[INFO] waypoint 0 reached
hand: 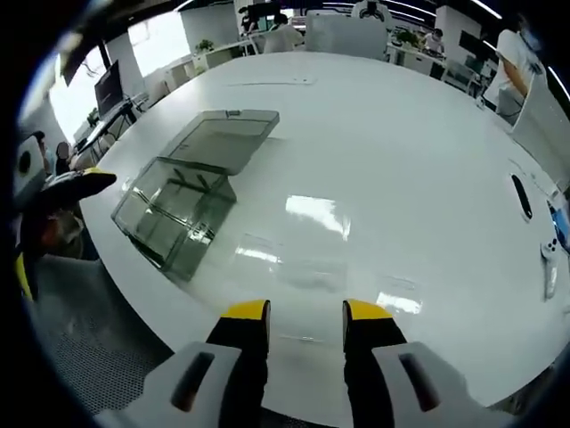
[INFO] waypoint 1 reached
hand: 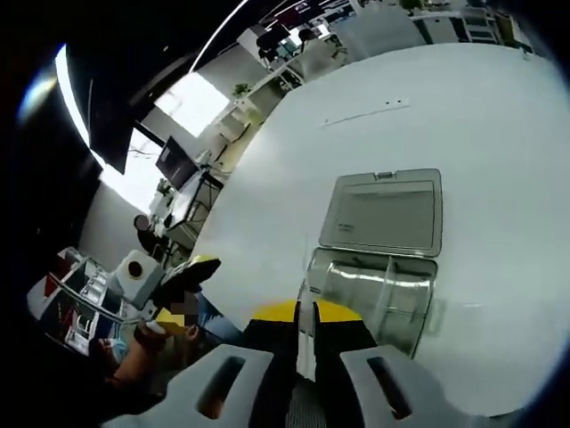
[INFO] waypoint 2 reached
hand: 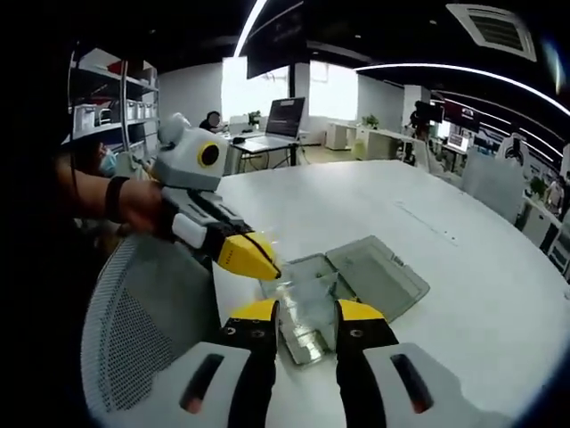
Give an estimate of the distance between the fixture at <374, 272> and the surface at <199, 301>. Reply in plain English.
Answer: Roughly 12 inches.
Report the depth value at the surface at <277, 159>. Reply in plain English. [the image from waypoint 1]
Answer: 23 inches from the camera.
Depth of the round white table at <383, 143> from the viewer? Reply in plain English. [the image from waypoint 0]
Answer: Estimated at 10 inches.
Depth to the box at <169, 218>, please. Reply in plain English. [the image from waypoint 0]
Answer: Looks like 8 inches.
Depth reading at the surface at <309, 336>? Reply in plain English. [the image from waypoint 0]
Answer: 5 inches or so.
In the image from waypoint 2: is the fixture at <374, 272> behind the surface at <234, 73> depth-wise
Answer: No
